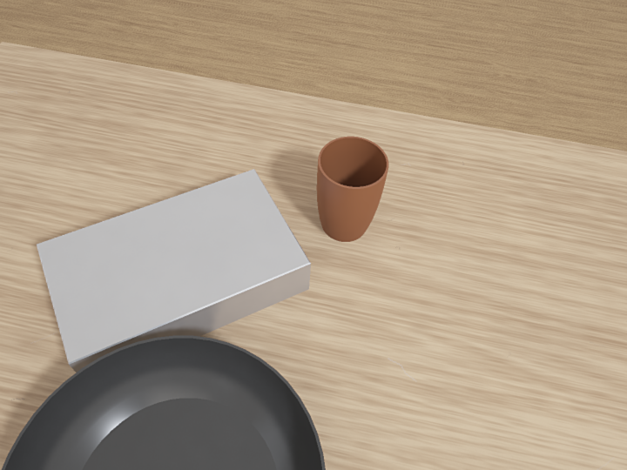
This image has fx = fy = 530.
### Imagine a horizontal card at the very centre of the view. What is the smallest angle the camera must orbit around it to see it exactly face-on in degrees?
35

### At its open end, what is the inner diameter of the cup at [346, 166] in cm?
4.9

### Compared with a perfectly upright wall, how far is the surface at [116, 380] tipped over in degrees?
32

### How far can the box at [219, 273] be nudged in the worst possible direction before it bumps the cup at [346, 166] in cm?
3.1

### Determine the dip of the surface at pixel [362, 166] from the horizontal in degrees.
88

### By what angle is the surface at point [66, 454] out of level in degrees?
43

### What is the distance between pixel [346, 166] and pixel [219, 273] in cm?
13.5

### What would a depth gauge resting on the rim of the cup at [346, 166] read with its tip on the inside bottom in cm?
7.2

